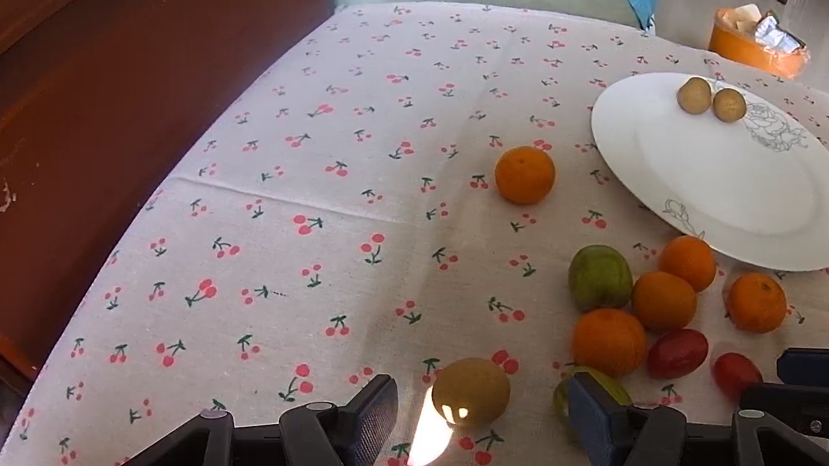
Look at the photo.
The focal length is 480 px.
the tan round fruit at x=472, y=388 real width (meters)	0.030
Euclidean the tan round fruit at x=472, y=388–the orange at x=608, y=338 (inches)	2.3
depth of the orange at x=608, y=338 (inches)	7.5
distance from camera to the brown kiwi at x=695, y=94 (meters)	0.318
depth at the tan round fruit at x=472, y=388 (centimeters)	17.6
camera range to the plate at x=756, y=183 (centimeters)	28.8
